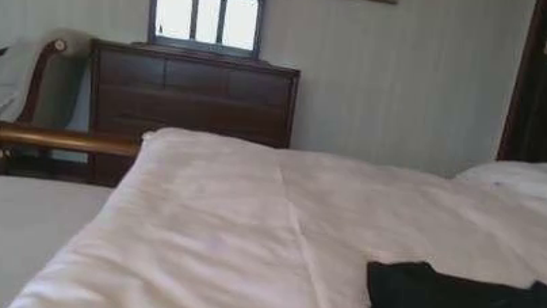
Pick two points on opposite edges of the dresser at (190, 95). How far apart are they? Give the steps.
Actual size ≈ 113.3 cm
Edge pixels: (90, 85), (294, 107)
Size in pixels = √((294 − 90)² + (107 − 85)²) = 205 px
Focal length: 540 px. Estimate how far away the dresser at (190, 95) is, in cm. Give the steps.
Distance from the camera = focal length × actual size ÷ size in pixels = 540 × 113.3 ÷ 205 = 298.4 cm
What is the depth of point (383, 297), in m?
0.550
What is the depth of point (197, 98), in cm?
301.4
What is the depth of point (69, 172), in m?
3.284
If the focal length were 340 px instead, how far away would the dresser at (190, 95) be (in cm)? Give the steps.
Distance from the camera = focal length × actual size ÷ size in pixels = 340 × 113.3 ÷ 205 = 187.9 cm
